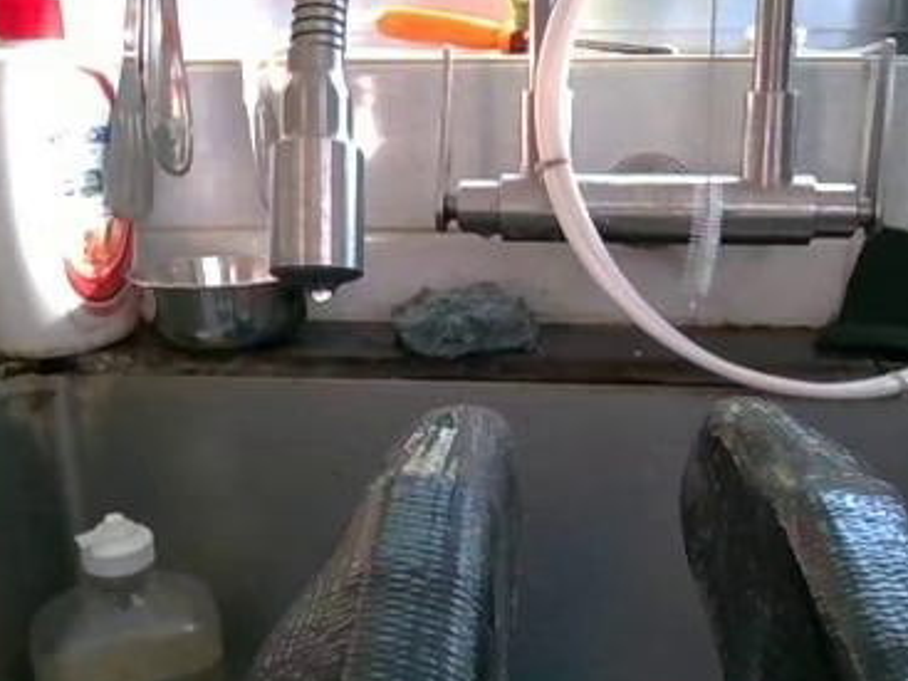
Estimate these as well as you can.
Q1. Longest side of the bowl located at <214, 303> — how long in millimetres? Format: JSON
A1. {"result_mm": 71}

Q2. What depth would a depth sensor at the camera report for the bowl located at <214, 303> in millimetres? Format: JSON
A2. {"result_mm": 447}

